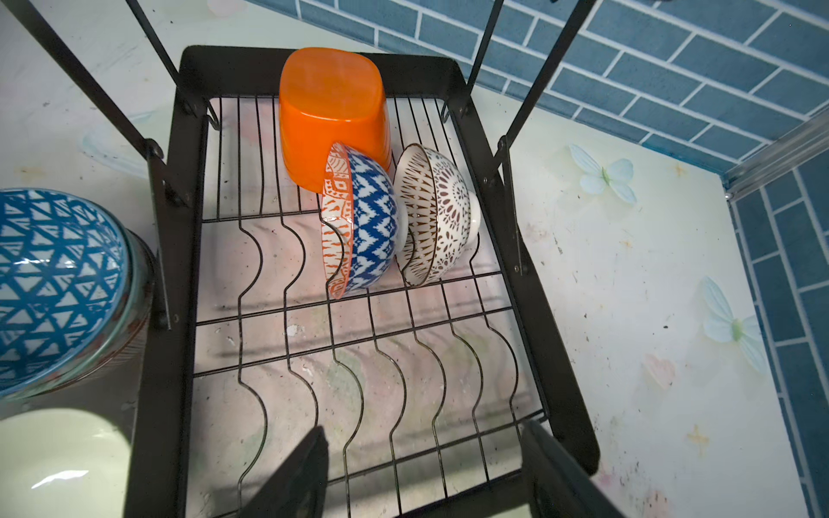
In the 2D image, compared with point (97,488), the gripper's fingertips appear higher.
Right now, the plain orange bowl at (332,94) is 248mm from the gripper tips.
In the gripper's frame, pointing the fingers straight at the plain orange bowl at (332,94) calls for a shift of 70mm to the left and 101mm up.
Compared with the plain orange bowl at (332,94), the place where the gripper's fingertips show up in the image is lower.
